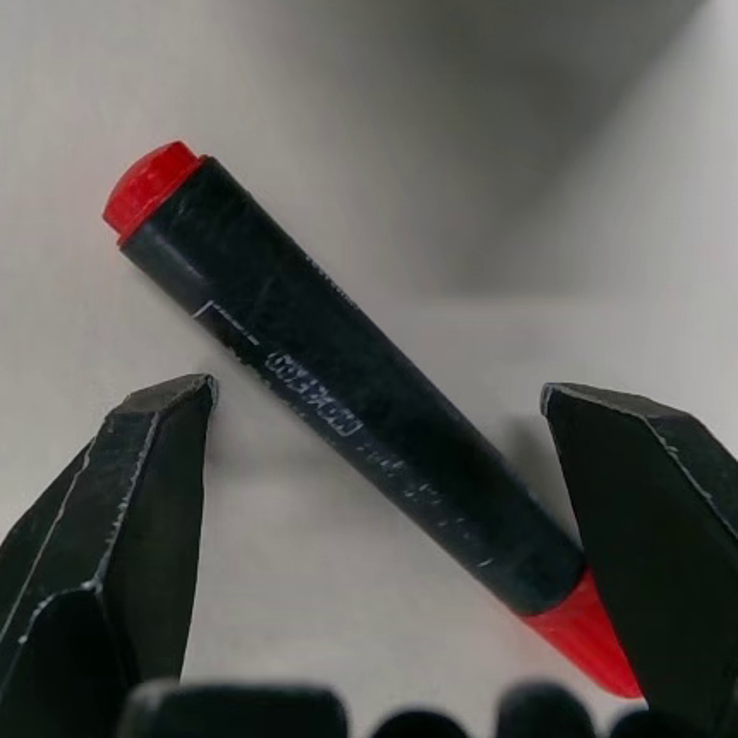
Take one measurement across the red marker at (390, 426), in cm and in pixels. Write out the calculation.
True span ≈ 1.7 cm
Endpoints: (354, 466), (431, 383)
Apparent span = √((431 − 354)² + (466 − 383)²) = 113 px
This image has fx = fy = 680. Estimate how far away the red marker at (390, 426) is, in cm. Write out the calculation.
Depth = focal length × true span / apparent span = 680 × 1.7 / 113 = 10.2 cm
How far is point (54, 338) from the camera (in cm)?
9.9
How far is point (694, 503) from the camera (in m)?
0.068
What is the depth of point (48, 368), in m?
0.098
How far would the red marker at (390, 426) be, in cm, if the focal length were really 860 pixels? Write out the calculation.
Depth = focal length × true span / apparent span = 860 × 1.7 / 113 = 12.9 cm
